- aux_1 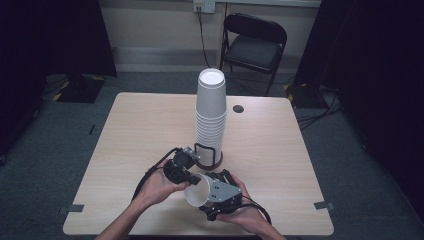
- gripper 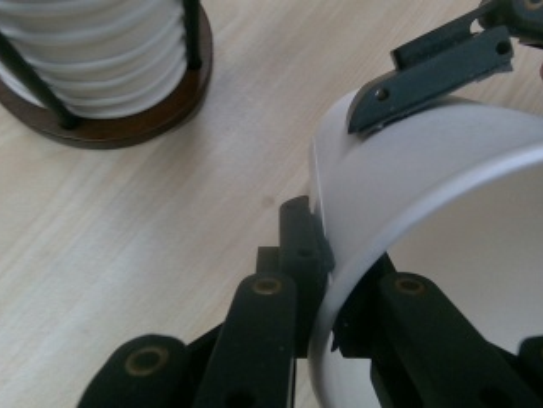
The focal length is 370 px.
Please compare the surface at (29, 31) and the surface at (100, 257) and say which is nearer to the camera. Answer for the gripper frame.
The surface at (29, 31).
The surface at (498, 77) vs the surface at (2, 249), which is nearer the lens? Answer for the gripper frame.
The surface at (2, 249).
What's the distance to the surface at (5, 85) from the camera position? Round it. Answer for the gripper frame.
17 centimeters.
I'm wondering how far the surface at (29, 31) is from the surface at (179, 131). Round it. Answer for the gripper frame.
8 centimeters.
